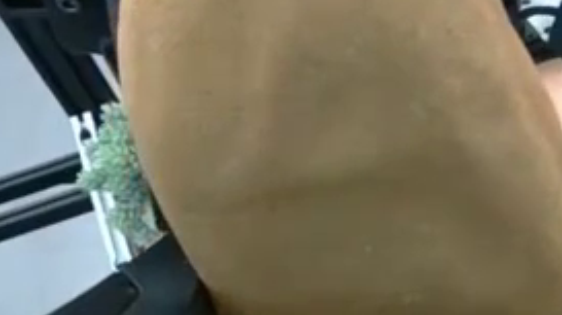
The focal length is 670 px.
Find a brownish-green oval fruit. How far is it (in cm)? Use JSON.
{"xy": [344, 118], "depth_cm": 6.5}
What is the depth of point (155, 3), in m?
0.067
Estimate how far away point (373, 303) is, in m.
0.071
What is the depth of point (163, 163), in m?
0.071
